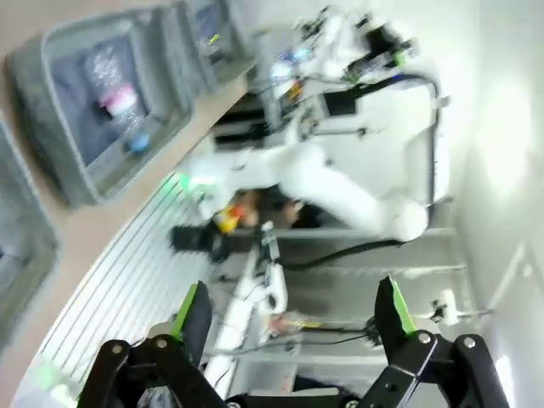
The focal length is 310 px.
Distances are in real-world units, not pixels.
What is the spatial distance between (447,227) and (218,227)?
3.335 m

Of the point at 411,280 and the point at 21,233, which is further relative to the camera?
the point at 411,280

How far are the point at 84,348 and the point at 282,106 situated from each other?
1874 mm

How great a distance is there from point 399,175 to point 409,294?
5.041ft

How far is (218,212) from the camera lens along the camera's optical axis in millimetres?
1018

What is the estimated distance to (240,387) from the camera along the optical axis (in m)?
1.010

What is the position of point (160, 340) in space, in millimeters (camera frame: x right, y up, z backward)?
(-41, -47, -98)

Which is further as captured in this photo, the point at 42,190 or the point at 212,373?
the point at 212,373

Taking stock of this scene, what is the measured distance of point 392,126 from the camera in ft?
10.885

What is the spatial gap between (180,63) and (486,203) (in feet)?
10.196

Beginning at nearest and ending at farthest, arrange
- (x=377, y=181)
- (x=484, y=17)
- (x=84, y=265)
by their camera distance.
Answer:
(x=84, y=265) → (x=484, y=17) → (x=377, y=181)

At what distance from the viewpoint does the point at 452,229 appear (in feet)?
11.105

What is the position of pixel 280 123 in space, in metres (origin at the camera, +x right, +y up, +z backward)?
(0.041, 0.580, -2.033)

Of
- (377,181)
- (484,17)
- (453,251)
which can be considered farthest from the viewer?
(377,181)

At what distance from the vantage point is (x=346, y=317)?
113.27 inches

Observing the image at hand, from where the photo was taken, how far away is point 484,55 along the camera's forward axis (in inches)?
91.79

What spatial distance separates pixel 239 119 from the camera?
206.6cm

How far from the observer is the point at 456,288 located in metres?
2.794

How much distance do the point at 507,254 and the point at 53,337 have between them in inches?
115.12

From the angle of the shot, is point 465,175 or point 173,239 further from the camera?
point 465,175

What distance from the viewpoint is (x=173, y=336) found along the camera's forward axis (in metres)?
0.102

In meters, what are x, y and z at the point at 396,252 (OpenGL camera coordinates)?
(1.394, -0.490, -3.330)

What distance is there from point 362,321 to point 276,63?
240.2cm
